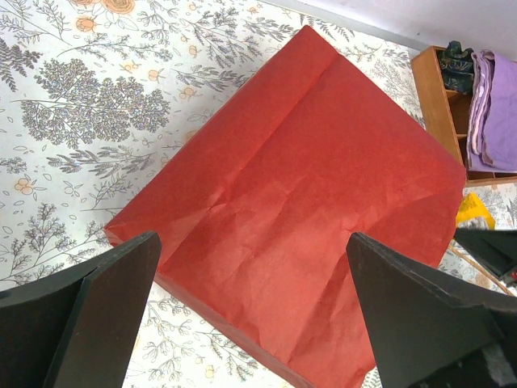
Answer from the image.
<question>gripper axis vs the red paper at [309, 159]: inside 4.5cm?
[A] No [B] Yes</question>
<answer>[A] No</answer>
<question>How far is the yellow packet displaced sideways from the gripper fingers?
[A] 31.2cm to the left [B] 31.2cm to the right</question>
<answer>[B] 31.2cm to the right</answer>
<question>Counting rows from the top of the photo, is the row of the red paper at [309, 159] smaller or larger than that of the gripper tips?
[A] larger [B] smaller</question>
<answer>[B] smaller</answer>
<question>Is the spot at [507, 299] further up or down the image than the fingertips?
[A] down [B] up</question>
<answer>[A] down</answer>
